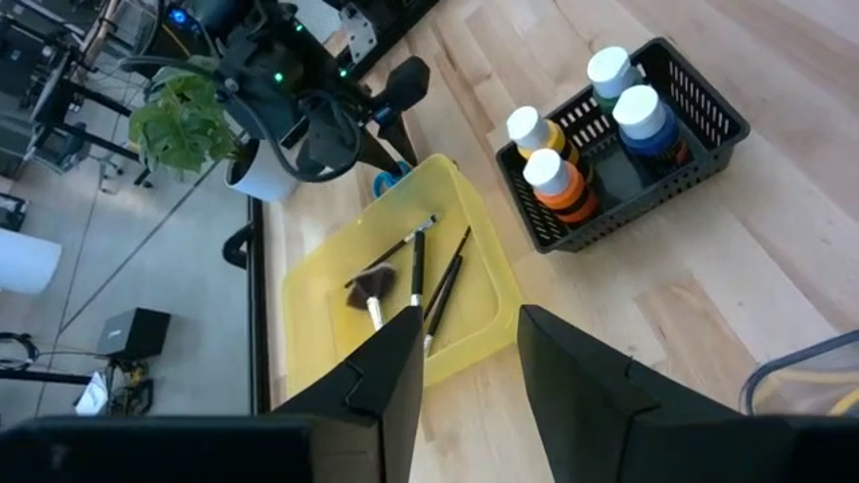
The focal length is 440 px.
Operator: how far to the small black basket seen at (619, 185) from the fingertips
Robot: roughly 0.297 meters
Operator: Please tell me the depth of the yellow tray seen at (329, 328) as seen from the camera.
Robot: roughly 0.528 meters
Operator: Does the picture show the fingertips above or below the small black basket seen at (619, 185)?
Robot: below
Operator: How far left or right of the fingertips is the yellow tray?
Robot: 0.138 meters left
